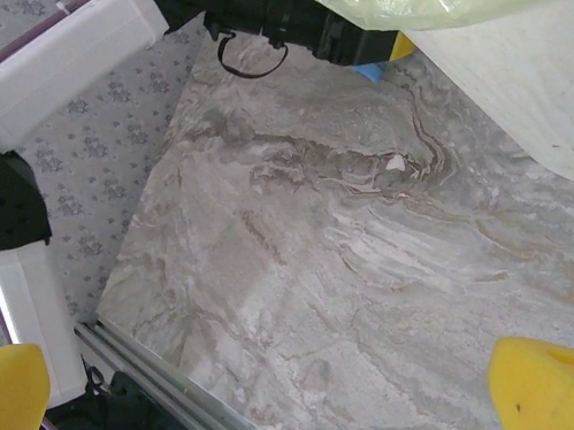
Query: Is it more than 60 cm from the camera to the spot at (443, 187)? True or false?
Result: False.
Query: Based on this photo, what's the distance between the spot at (418, 392) and the spot at (186, 163), in cm? Round it. Number only.
Result: 52
Query: How far is the spot at (367, 147) from me, looking through this camera, in cm? Round it. Number only.
Result: 49
Query: the depth at the spot at (532, 66), in cm? Round it. Number only.
Result: 20
